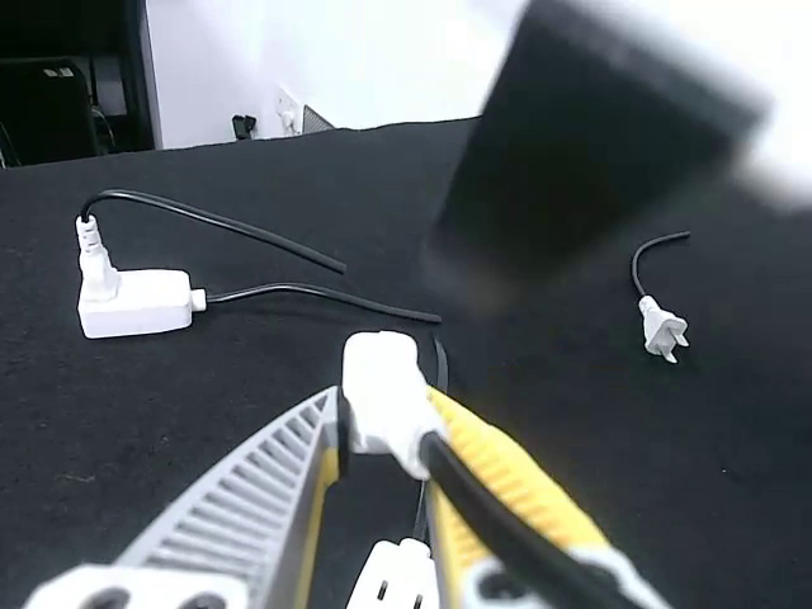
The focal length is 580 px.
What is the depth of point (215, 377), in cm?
27.3
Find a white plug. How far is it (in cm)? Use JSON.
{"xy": [664, 329], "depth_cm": 32.0}
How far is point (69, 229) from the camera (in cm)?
34.6
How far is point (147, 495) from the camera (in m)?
0.224
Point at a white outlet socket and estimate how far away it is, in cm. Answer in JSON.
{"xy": [288, 108], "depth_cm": 135.0}
